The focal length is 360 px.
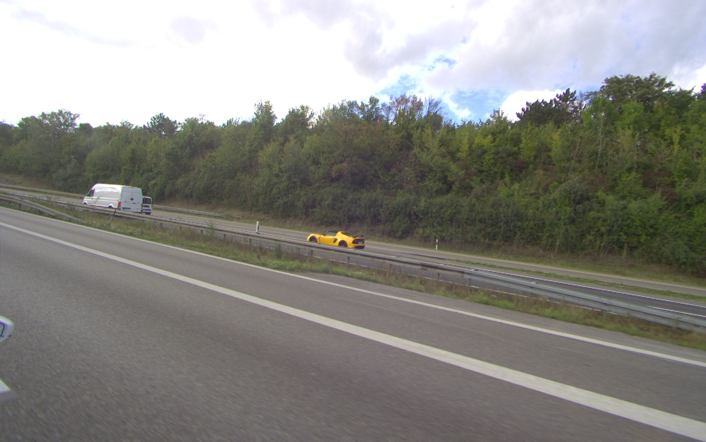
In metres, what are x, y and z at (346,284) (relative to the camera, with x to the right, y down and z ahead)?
(-0.22, 1.49, 10.54)

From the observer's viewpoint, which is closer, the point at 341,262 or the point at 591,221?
the point at 341,262

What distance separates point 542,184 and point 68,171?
3153 inches

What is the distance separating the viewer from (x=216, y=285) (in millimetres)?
7682

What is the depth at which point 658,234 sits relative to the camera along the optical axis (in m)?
30.0

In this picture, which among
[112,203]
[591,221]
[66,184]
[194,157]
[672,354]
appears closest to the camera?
[672,354]

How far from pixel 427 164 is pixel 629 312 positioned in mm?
34101

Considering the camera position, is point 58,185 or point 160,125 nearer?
point 58,185

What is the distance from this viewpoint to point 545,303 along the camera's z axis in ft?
35.9

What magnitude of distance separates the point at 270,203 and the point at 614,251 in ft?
121

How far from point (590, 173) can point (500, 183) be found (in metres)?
8.92

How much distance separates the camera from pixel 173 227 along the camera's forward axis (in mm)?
21714

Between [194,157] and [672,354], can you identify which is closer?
[672,354]

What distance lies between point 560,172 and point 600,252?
1130 centimetres

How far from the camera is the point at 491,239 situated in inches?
1377

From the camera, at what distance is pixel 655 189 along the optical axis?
3749 centimetres

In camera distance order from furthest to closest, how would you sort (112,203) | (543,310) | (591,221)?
(591,221)
(112,203)
(543,310)

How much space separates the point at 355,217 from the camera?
137 ft

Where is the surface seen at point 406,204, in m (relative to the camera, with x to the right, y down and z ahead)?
(5.72, -2.80, 39.90)

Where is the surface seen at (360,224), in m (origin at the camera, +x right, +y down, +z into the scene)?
(0.73, -0.70, 41.30)

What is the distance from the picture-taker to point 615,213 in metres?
31.5

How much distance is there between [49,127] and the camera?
73.7 metres

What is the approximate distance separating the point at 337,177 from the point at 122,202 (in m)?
25.3
